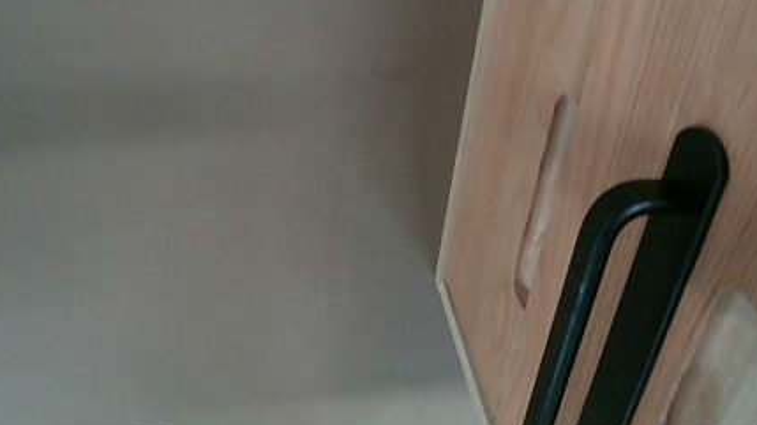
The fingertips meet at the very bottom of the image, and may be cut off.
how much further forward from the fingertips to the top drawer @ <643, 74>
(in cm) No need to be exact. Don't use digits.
Eleven centimetres.
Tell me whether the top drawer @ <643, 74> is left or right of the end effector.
Right.
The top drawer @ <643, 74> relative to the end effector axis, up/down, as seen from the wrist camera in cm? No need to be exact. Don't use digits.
Up eight centimetres.
